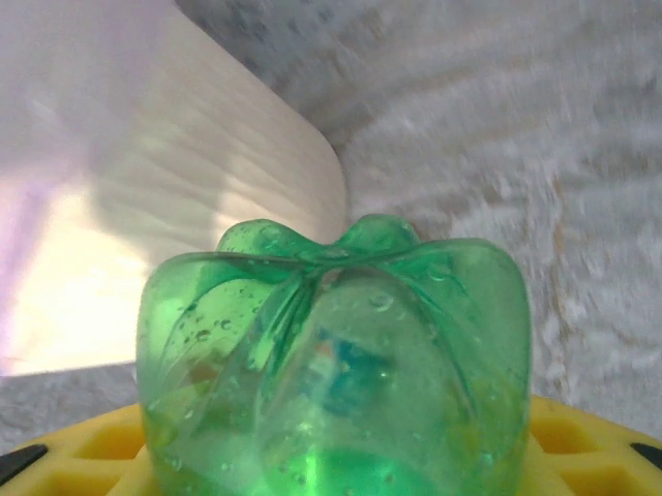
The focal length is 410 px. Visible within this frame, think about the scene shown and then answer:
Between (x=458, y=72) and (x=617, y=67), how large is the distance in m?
0.097

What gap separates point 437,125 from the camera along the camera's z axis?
29.4 cm

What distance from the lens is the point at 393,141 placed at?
0.312 m

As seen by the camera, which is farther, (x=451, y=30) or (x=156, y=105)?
(x=451, y=30)

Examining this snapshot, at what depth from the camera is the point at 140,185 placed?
6.35 inches

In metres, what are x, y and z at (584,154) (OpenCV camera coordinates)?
(0.149, -0.056, 0.237)

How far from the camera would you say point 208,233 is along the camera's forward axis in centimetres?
19.7

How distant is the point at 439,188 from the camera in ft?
0.931

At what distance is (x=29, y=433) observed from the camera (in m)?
0.547

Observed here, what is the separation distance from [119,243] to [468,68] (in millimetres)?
257

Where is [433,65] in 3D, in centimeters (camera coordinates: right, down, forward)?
(7.7, -13.9, 30.4)

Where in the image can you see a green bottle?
(331, 362)

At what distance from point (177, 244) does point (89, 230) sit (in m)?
0.040

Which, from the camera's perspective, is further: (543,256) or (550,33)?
(550,33)

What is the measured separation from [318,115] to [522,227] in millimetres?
202

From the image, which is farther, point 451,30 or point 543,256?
point 451,30

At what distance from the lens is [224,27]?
15.53 inches

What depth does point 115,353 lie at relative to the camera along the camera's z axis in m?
0.205
